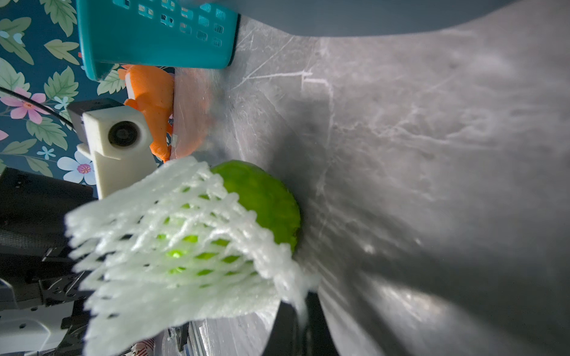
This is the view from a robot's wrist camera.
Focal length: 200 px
For this image, determine the depth of the spot at x=455, y=48. Use cm. -> That's 6.1cm.
Which is at a greater distance from the camera, the spot at x=351, y=252 or the spot at x=452, y=326? -> The spot at x=351, y=252 lies farther out.
If you measured straight from the spot at x=244, y=82 to the spot at x=351, y=252 with a ruler, what would you get? Use cm. -> Just about 16.6cm.
Okay, the spot at x=244, y=82 versus the spot at x=429, y=178: which one's closer to the camera? -> The spot at x=429, y=178 is nearer.
Looking at this photo, what's the depth of the spot at x=393, y=131? Use cm. -> That's 7.8cm.
